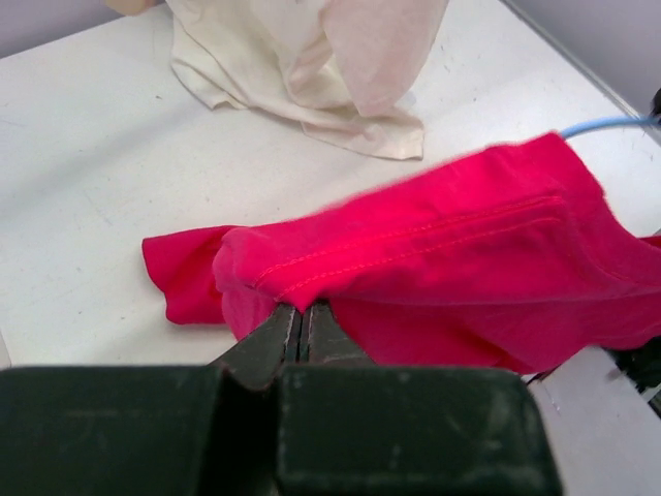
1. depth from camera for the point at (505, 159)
15.8 cm
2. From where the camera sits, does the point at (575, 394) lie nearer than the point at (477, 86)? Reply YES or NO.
YES
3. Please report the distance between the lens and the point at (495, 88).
61.9 cm
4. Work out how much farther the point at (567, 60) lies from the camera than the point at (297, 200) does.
13.9 cm
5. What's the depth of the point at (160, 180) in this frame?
51.4 cm
